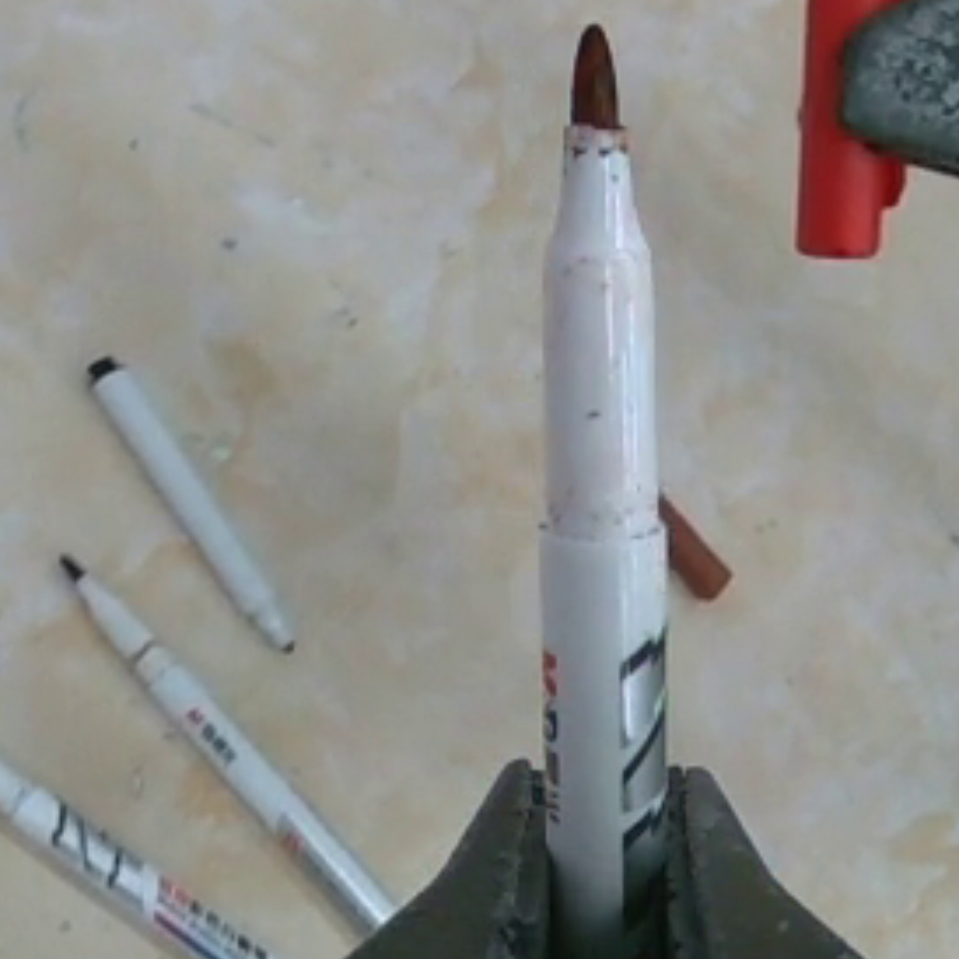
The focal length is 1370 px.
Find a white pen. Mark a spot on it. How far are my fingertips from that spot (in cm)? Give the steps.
Where the fingertips would meet: pixel (618, 805), depth ≈ 14.9 cm
White pen: pixel (183, 488), depth ≈ 33.2 cm
Ahead = object depth - fingertip depth = 33.2 - 14.9 = 18.3 cm
Right of the fingertips ≈ -10.4 cm
Down from the fingertips ≈ -5.3 cm
Distance = sqrt(ahead^2 + right^2 + down^2) = sqrt(18.3^2 + (-10.4)^2 + (-5.3)^2) = 21.7 cm
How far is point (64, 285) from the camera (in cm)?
34.1
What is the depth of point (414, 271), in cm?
39.3
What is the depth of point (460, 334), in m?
0.393
